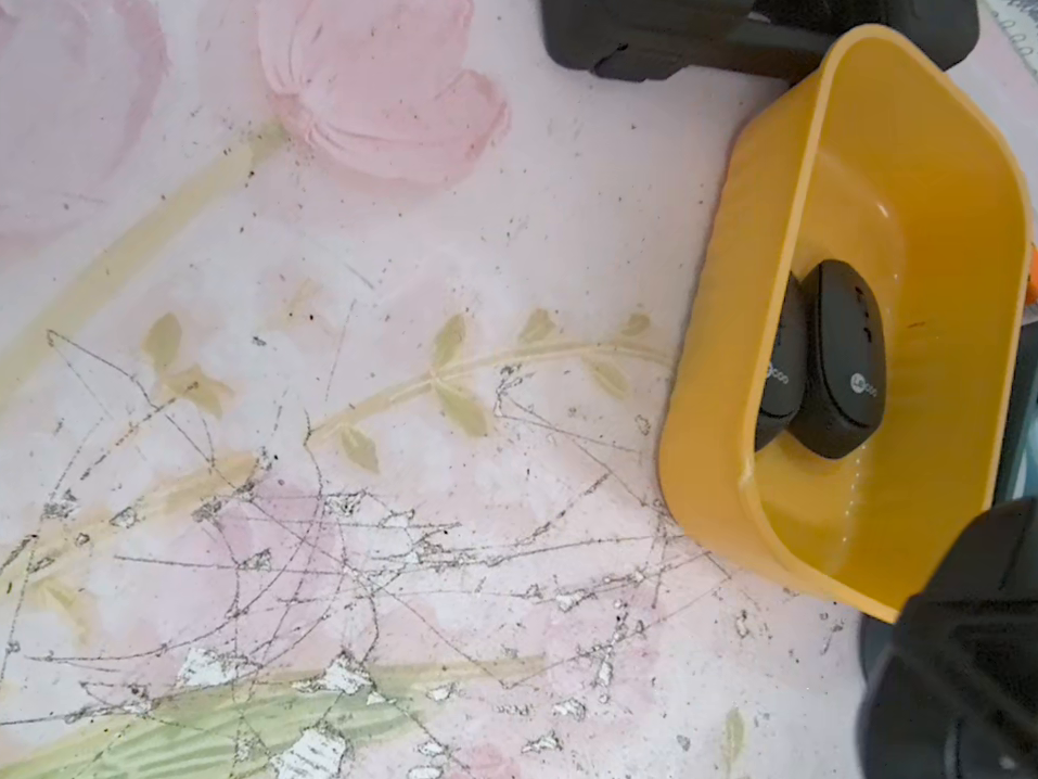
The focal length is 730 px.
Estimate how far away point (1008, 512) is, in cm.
20.9
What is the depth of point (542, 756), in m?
0.32
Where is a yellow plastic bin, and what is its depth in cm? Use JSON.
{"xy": [871, 177], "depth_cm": 40.5}
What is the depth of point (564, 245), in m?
0.33
